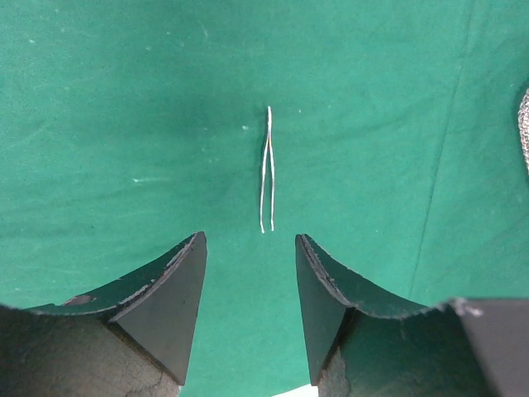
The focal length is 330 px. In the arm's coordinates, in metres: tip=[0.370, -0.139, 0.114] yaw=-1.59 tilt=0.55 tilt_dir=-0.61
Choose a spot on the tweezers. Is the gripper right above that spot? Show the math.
Tweezers: at (269, 124)
Where the gripper would land: (214, 172)
Offset right in the image ≈ 0.038 m
Offset up in the image ≈ 0.032 m
Image right, in the arm's axes = (cos(yaw), sin(yaw)) = (cos(-1.59), sin(-1.59)) = (-0.019, -1.000)
Image up, in the arm's axes = (-sin(yaw), cos(yaw)) = (1.000, -0.019)
Move = offset right * image right + offset up * image up = 0.038 * (-0.019, -1.000) + 0.032 * (1.000, -0.019) = (0.031, -0.039) m
New position = tip + move = (0.370, -0.139) + (0.031, -0.039) = (0.401, -0.178) m
Length of the move = sqrt(0.031^2 + (-0.039)^2) = 0.050 m
Lined up (within 0.02 m)? 0.050 >= 0.02, so no
